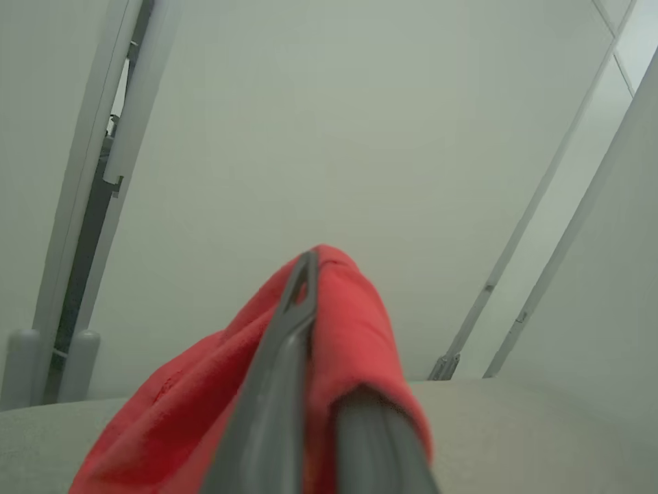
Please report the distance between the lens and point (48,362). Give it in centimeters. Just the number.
52.9
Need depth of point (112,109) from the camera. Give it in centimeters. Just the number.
44.1
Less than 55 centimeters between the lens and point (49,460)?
Yes
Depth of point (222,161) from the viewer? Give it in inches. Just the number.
21.5
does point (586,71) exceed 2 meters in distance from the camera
No
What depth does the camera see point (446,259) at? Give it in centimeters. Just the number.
102.1
